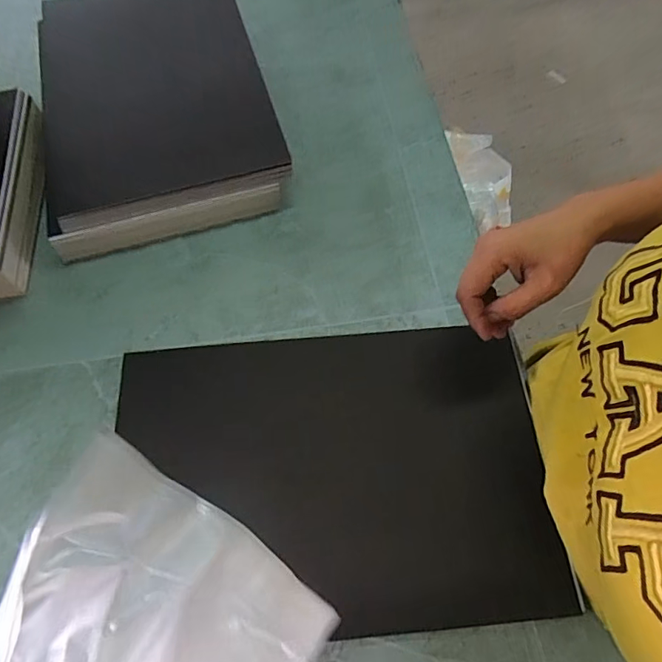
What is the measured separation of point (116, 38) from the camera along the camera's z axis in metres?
0.681

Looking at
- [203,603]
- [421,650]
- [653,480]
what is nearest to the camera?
[653,480]

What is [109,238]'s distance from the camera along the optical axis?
0.526 meters

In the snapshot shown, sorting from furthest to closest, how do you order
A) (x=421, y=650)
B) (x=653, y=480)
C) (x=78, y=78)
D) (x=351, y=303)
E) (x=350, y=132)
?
(x=78, y=78), (x=350, y=132), (x=351, y=303), (x=421, y=650), (x=653, y=480)

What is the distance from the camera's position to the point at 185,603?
0.234m

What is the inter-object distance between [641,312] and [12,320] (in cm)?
56.8

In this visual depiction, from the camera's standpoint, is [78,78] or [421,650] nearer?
[421,650]

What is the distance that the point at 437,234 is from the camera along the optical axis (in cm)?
54.5

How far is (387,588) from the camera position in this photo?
1.193 ft

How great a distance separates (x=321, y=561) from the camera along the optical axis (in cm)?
37.2

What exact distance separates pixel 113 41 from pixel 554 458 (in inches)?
30.34

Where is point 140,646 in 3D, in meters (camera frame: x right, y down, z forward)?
(-0.089, 0.147, 0.222)

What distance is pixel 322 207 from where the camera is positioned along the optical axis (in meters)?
0.564

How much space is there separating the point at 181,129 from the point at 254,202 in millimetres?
365

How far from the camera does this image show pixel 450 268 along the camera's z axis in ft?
1.715

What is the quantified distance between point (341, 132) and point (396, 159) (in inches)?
3.40

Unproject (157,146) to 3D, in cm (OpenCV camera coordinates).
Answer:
(-30.0, -32.0, 82.8)

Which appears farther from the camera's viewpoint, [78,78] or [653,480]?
[78,78]

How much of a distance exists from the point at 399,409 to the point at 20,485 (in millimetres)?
351

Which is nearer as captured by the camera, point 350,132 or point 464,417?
point 464,417

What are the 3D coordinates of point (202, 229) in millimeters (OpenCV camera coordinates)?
(-148, -117, 549)

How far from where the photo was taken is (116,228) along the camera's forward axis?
51.5cm

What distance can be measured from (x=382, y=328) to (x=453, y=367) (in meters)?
0.087
